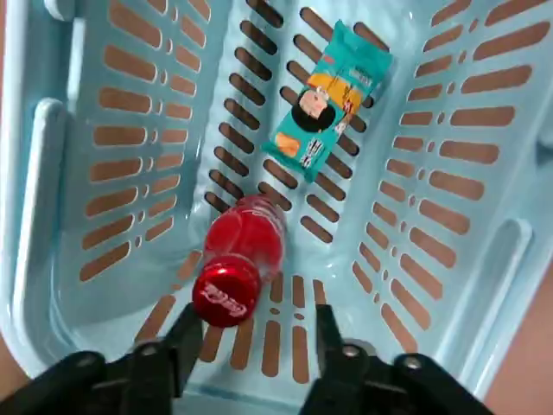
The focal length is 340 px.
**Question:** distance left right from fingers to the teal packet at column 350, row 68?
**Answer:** 0.062 metres right

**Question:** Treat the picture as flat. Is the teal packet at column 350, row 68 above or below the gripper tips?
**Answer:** above

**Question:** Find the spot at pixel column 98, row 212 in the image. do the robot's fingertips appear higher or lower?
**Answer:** lower

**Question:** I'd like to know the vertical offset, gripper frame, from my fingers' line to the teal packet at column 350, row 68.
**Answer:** 0.148 metres up

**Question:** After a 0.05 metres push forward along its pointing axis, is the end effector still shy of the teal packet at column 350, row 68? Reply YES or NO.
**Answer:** YES

